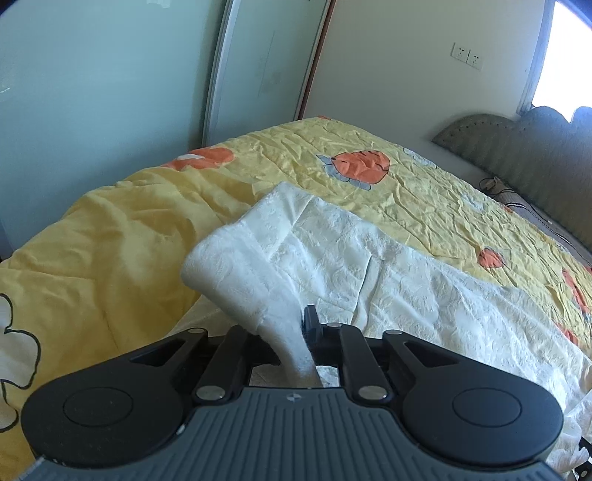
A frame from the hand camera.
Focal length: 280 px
Input: Of the two, the yellow bedspread at pixel (110, 241) and pixel (149, 90), which is closest to the camera?
Output: The yellow bedspread at pixel (110, 241) is closest.
Input: how much farther is pixel (439, 218) compared to pixel (437, 360)
Output: by 309 millimetres
Input: In this picture, how far from the camera is pixel (124, 65)?
Output: The depth is 445 millimetres.
Input: Pixel (407, 31) and the yellow bedspread at pixel (110, 241): distance?
Output: Estimated: 1552 millimetres.
Input: Okay, how far behind pixel (125, 167) does pixel (407, 31) sit?
Output: Roughly 366 millimetres farther from the camera.
Input: Say the depth of pixel (450, 124).
Output: 1139 millimetres.
Input: How far is pixel (124, 65) located from pixel (149, 90)?
Output: They're about 117 millimetres apart.
